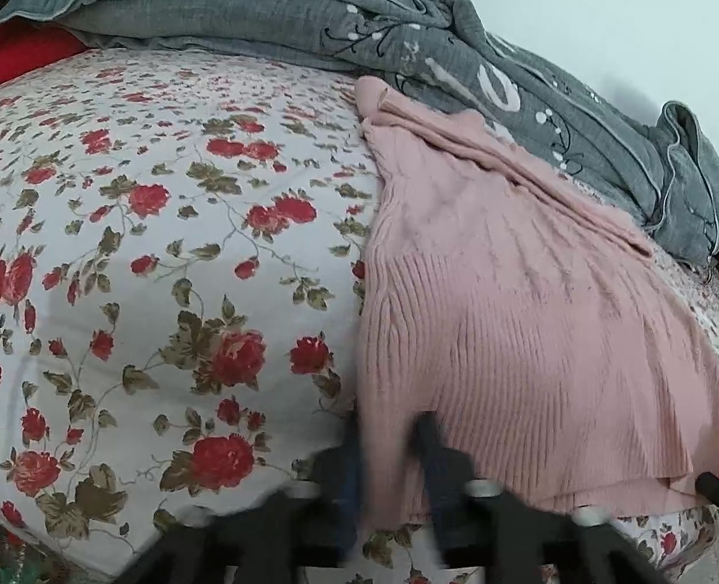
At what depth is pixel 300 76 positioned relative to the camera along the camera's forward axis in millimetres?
434

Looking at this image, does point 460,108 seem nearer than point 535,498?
No

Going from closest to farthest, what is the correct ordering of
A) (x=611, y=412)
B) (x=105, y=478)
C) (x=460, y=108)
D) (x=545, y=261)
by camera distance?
(x=105, y=478), (x=611, y=412), (x=545, y=261), (x=460, y=108)

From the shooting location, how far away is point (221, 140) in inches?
7.13

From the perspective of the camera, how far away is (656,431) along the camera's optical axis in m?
0.135

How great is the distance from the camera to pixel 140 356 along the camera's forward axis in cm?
10.5

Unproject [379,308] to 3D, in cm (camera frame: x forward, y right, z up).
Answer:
(12.6, 0.7, -0.6)

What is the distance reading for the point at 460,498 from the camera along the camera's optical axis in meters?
0.069

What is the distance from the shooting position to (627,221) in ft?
1.197

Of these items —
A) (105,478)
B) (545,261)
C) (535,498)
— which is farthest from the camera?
(545,261)

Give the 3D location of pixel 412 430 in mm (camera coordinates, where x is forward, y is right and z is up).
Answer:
(106, 17, -44)

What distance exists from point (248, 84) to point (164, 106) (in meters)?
0.120

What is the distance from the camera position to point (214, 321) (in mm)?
115

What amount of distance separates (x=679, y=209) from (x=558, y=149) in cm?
34.1

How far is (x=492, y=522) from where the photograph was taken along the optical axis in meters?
0.059

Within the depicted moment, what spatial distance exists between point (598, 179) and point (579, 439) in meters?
0.631

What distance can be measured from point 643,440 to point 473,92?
531mm

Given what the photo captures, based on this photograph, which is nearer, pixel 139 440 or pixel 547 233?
pixel 139 440

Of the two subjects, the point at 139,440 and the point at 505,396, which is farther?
the point at 505,396

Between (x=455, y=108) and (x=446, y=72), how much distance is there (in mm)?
63

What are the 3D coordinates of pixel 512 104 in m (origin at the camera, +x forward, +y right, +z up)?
(0.487, 0.242, 0.320)

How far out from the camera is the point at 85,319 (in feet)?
0.331

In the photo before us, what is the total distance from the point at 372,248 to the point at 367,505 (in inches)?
3.97
